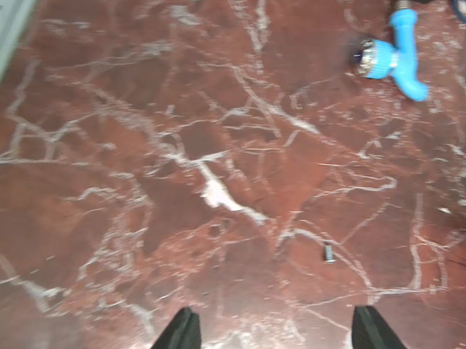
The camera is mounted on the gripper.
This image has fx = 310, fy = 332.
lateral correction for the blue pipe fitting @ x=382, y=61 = right
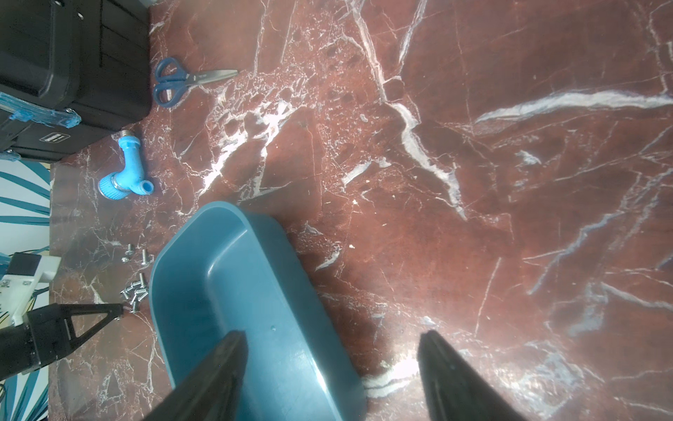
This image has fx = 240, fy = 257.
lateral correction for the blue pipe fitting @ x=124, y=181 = left
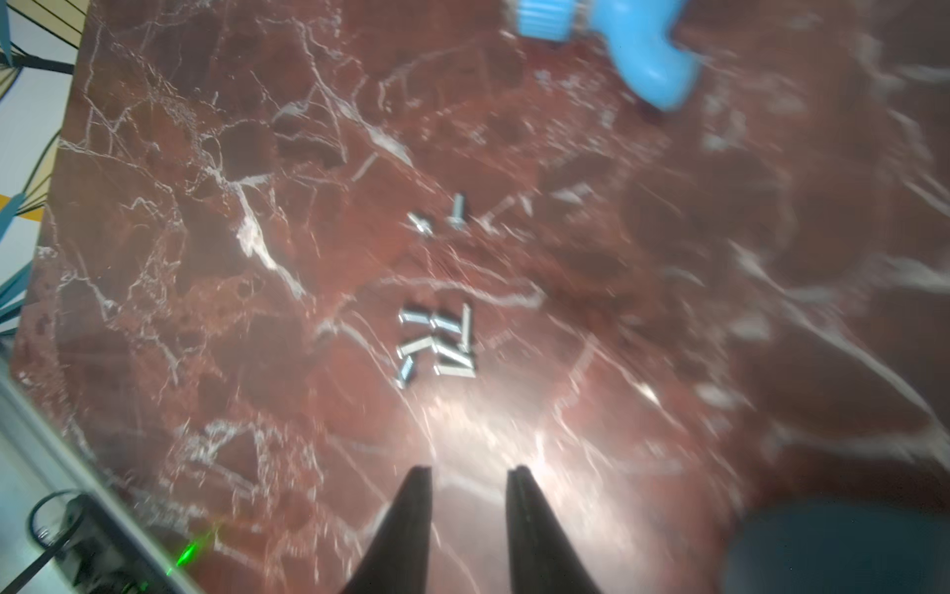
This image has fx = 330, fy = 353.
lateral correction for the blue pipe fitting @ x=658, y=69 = right
